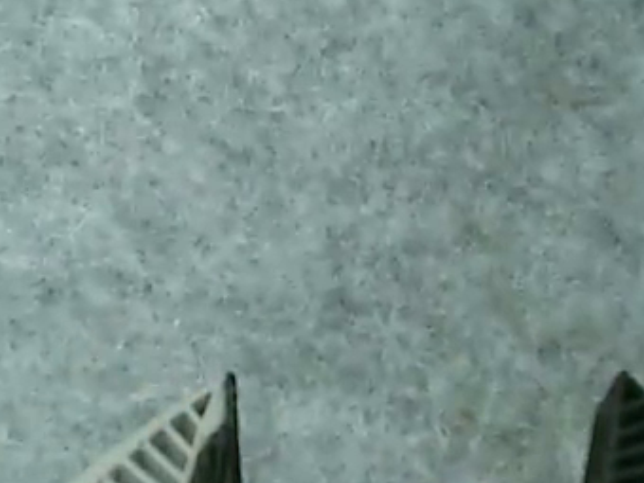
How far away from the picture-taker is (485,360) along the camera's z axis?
161mm

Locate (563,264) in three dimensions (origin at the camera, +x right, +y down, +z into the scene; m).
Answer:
(0.046, 0.004, 0.163)

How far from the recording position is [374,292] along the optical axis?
0.519 ft

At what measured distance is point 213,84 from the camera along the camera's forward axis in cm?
15.5

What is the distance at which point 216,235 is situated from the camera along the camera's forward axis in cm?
15.5

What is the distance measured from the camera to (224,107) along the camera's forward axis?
15.5 cm

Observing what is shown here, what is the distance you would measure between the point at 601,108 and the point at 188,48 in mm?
77

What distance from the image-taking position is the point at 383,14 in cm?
15.8

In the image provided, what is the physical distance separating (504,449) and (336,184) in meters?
0.06

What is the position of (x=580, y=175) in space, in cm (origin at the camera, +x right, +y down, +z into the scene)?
(4.9, -1.2, 16.3)

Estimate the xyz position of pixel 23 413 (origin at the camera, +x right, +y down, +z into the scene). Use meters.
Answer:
(-0.053, 0.031, 0.151)

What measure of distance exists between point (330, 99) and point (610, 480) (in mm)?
84

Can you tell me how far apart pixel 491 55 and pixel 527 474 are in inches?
3.10

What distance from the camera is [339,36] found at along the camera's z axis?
157 millimetres

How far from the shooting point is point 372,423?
0.519ft

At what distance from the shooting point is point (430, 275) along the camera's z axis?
15.9 centimetres

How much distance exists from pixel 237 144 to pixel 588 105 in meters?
0.07
